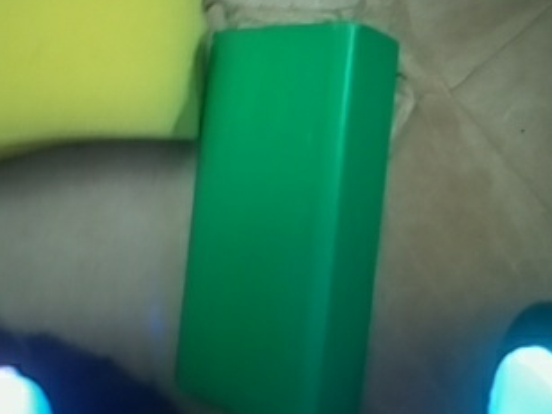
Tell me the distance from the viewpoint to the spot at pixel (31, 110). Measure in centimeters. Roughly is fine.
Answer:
The spot at pixel (31, 110) sits about 8 centimeters away.
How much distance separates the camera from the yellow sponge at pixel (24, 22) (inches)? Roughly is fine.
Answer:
3 inches.
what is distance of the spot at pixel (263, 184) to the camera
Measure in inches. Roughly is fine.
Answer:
4 inches, roughly.
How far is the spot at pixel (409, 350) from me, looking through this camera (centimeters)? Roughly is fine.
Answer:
11 centimeters, roughly.
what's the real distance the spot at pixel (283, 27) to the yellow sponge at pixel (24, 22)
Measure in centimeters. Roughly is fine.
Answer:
4 centimeters
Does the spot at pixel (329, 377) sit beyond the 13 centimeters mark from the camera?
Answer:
No
